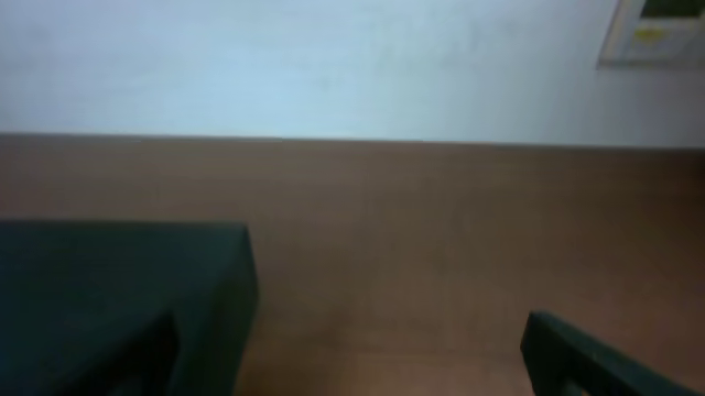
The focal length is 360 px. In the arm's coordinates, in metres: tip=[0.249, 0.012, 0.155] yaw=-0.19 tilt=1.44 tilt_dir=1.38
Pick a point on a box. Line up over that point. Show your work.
Box: at (110, 287)
Where the gripper would land: below the picture
Offset right in the picture ~ -0.149 m
Offset up in the picture ~ 0.093 m
Picture right, in the arm's axes = (cos(yaw), sin(yaw)) = (cos(-0.19), sin(-0.19)) = (0.982, -0.189)
Picture up, in the arm's axes = (-sin(yaw), cos(yaw)) = (0.189, 0.982)
Move = offset right * picture right + offset up * picture up = -0.149 * (0.982, -0.189) + 0.093 * (0.189, 0.982) = (-0.129, 0.119) m
Goal = tip + move = (0.249, 0.012) + (-0.129, 0.119) = (0.120, 0.131) m
Distance to move = sqrt((-0.129)**2 + 0.119**2) = 0.176 m
Already lined up (within 0.02 m)? 0.176 >= 0.02, so no
